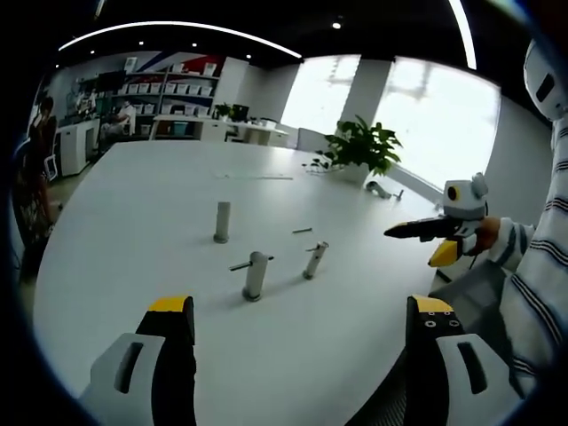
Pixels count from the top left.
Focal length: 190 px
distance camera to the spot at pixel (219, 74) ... 360.1 cm
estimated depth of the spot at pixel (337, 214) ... 52.0 cm
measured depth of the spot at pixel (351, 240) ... 41.1 cm
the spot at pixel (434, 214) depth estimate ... 107.8 cm
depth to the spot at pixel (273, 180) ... 61.3 cm
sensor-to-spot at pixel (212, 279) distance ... 21.7 cm
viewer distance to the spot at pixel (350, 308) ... 24.0 cm
